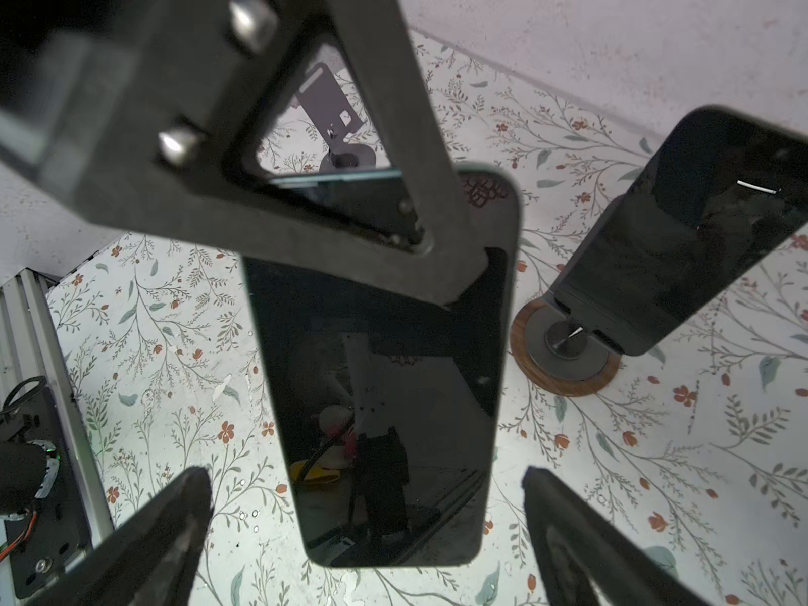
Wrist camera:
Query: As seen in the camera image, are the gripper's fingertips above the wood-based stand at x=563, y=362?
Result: No.
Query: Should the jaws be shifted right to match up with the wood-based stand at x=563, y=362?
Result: Yes.
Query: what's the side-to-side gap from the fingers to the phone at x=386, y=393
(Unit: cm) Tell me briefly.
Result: It's 0.7 cm to the right.
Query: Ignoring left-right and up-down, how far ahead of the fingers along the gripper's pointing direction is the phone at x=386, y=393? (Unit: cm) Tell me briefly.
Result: It's 1.8 cm.
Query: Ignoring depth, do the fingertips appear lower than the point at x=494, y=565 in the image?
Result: No.
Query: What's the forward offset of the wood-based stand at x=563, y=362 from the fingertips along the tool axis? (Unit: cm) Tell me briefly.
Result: It's 18.6 cm.
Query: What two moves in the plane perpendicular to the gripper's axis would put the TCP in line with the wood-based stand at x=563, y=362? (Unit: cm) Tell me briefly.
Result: Go 18.1 cm to the right and 10.4 cm down.
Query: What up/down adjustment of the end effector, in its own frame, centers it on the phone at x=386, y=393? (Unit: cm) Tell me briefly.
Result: That's 1.6 cm up, gripper frame.
